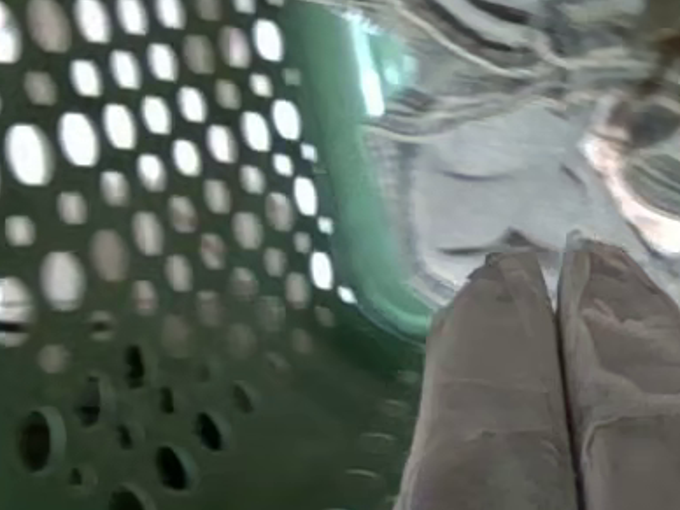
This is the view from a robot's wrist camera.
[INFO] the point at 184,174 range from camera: 45.3 cm
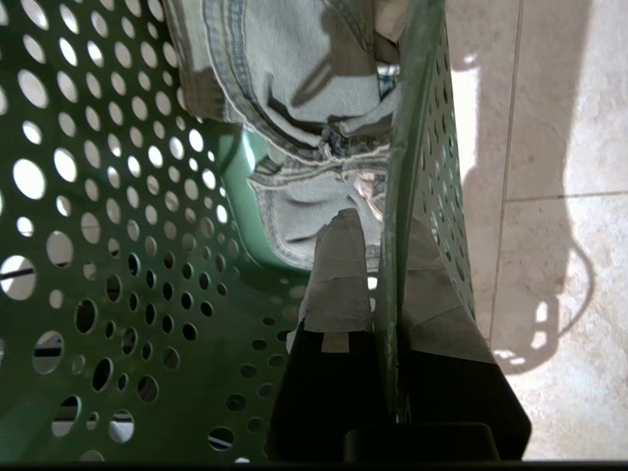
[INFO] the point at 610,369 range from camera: 54.4 cm
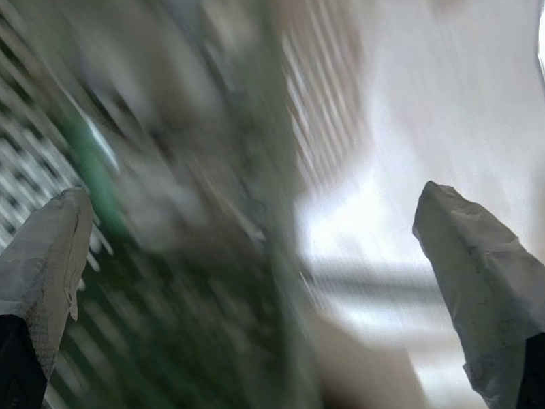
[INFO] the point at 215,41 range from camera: 38.5 cm
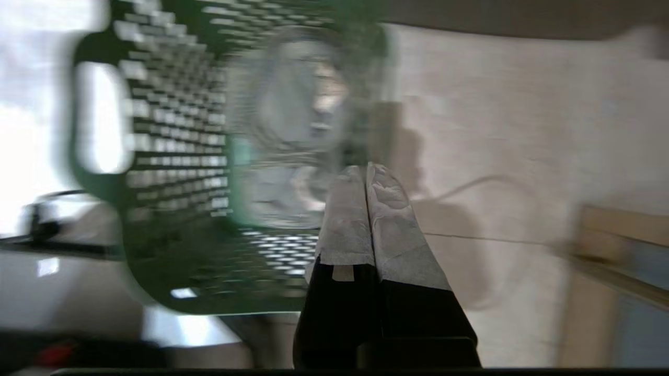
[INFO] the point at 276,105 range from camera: 57.8 cm
